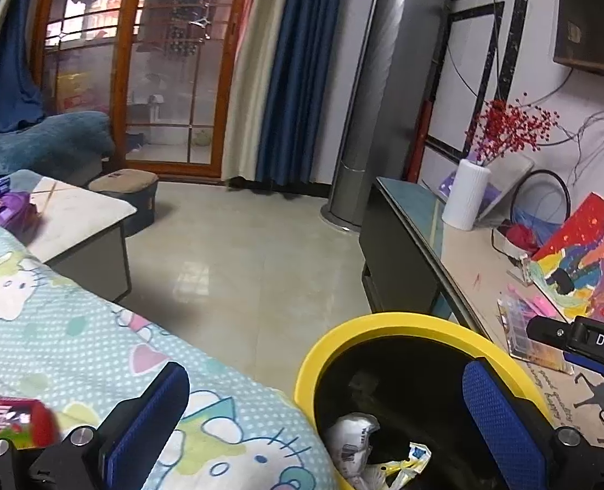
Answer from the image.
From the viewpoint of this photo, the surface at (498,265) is 748 mm away.
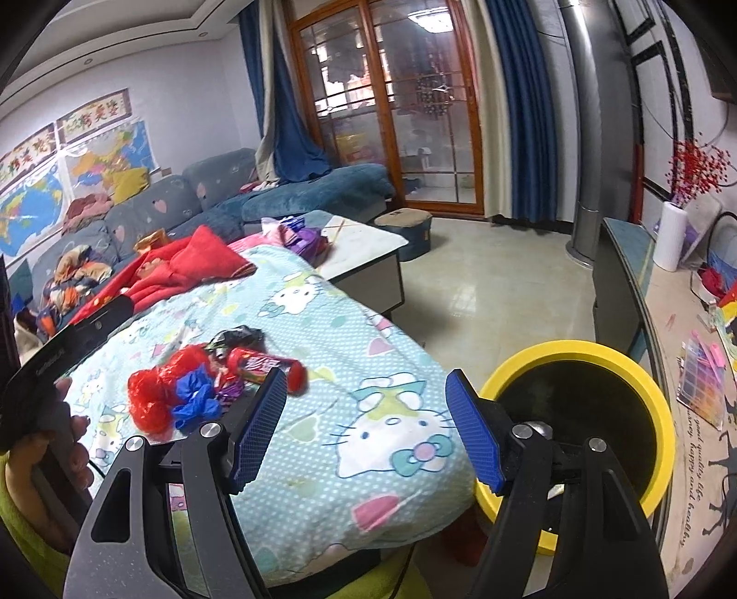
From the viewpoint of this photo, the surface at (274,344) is 337 mm away.
